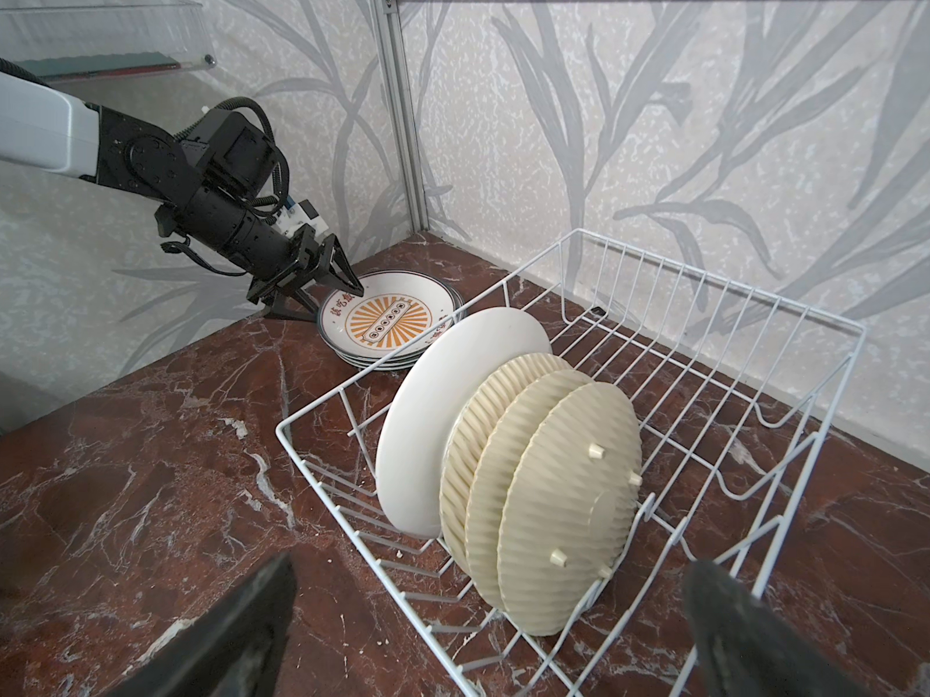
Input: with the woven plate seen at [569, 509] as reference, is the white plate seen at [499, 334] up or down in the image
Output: Up.
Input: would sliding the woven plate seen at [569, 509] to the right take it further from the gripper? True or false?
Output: True.
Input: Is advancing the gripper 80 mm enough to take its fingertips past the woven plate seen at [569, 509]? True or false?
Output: False.
